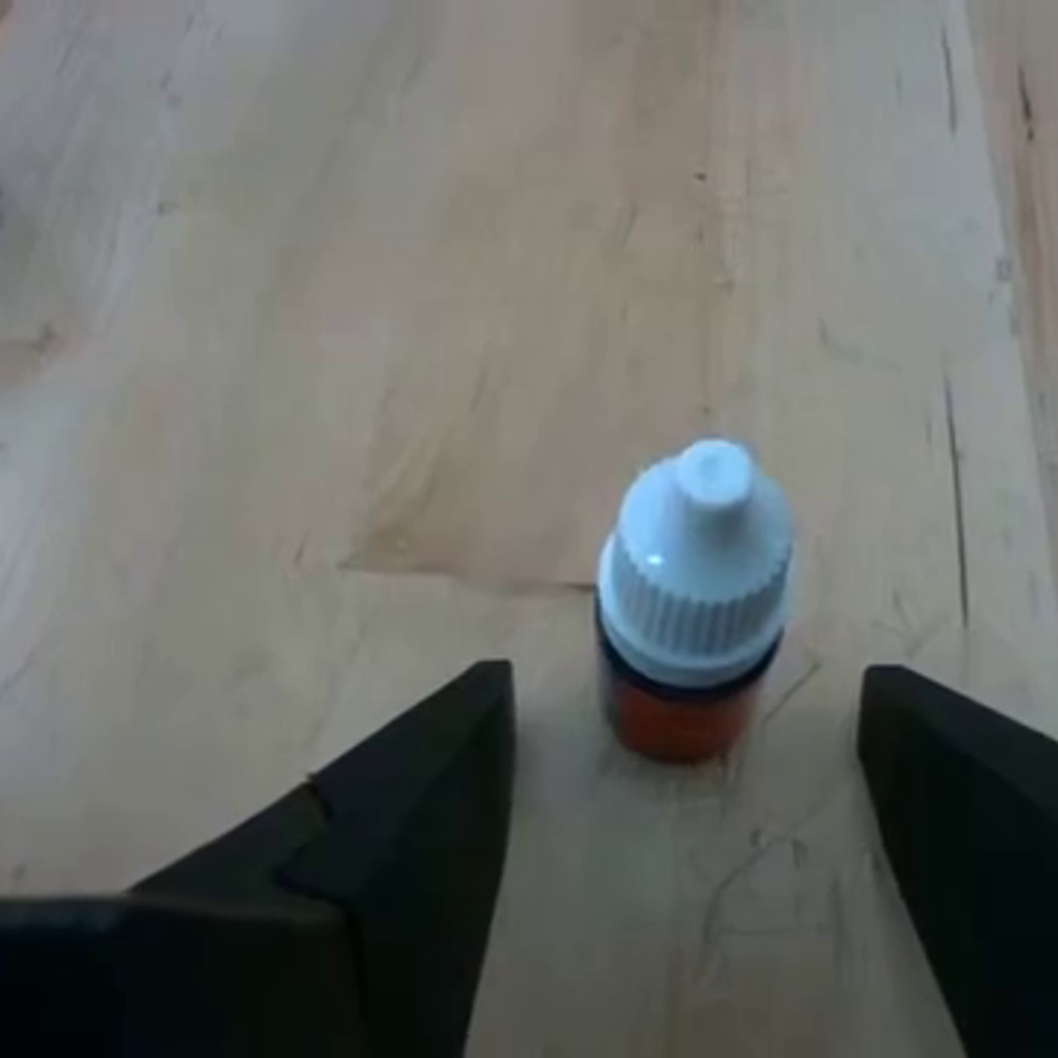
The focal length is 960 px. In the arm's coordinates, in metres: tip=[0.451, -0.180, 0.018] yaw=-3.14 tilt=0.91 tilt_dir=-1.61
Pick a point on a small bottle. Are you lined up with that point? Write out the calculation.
Small bottle: pixel (692, 601)
Where the gripper would land if lowered vertically: (692, 703)
Offset right in the picture ≈ -0.005 m
Offset up in the picture ≈ -0.006 m (as if seen from straight overhead; perspective puts the point's pixel above the landing spot)
Picture right, in the arm's axes = (cos(yaw), sin(yaw)) = (cos(-3.14), sin(-3.14)) = (-1.000, -0.002)
Picture up, in the arm's axes = (-sin(yaw), cos(yaw)) = (0.002, -1.000)
Move = offset right * picture right + offset up * picture up = -0.005 * (-1.000, -0.002) + (-0.006) * (0.002, -1.000) = (0.005, 0.006) m
Goal = tip + move = (0.451, -0.180) + (0.005, 0.006) = (0.456, -0.174) m
Distance to move = sqrt(0.005^2 + 0.006^2) = 0.008 m
Lined up (within 0.02 m)? 0.008 < 0.02, so yes
